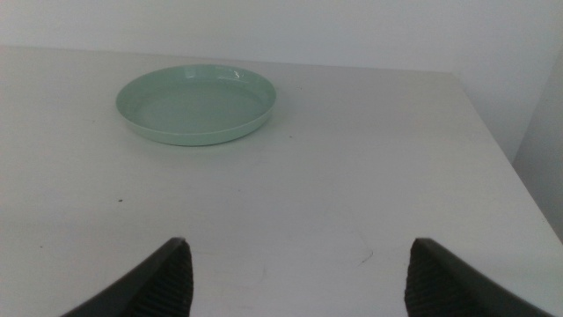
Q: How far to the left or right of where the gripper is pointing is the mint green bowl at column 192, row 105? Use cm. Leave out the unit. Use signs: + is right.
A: -11.7
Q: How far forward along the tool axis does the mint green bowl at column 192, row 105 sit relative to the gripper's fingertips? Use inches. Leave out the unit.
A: 14.8
